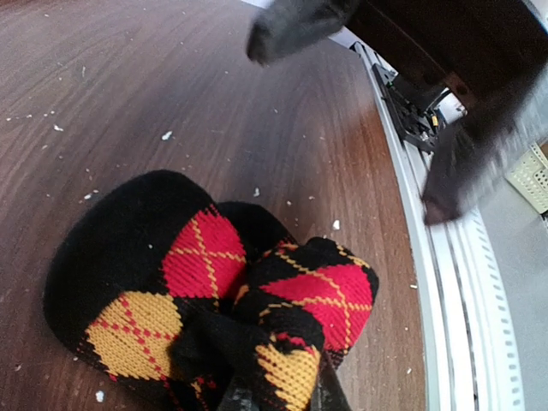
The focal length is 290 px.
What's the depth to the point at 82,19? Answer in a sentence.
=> Looking through the camera, the point at 82,19 is about 0.162 metres away.
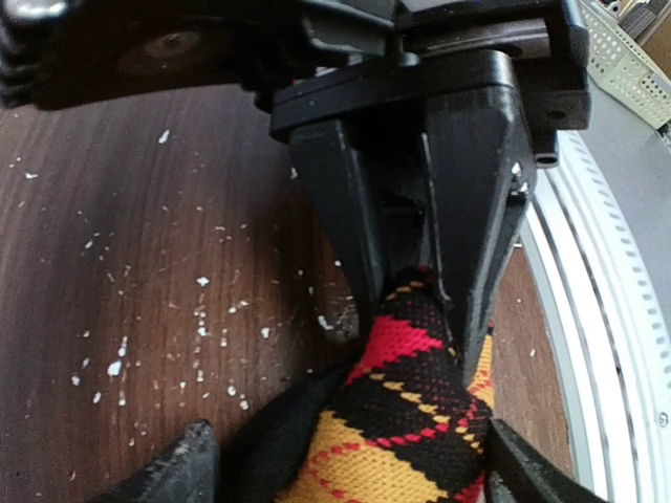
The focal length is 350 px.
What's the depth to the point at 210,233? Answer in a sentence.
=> Looking through the camera, the point at 210,233 is about 0.128 metres away.
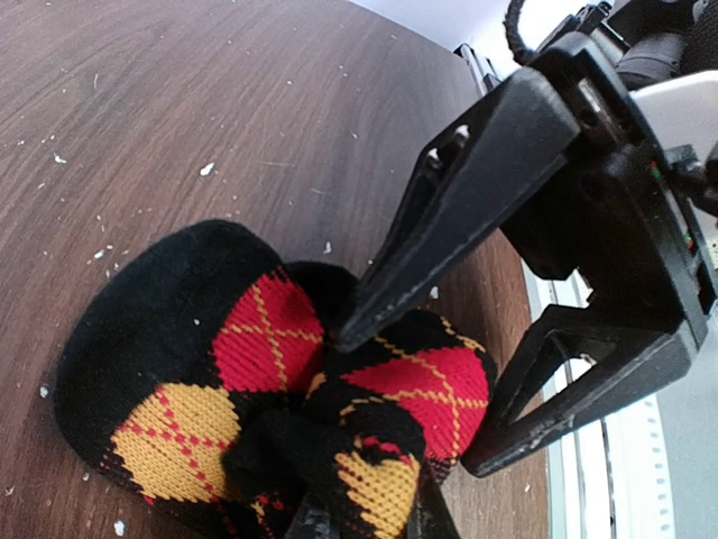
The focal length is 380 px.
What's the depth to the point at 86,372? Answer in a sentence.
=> Looking through the camera, the point at 86,372 is about 0.073 metres away.
